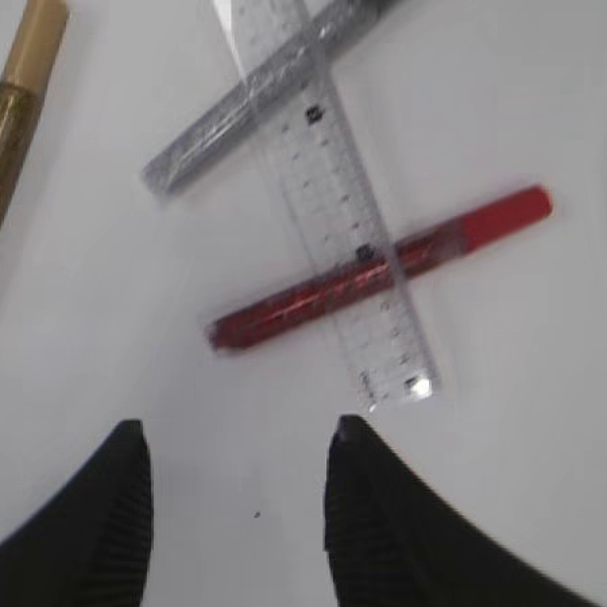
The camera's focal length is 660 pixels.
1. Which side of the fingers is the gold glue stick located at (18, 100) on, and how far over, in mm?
71 left
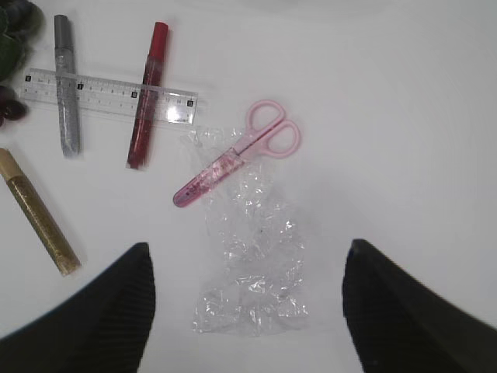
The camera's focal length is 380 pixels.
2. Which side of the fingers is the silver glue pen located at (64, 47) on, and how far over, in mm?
158 left
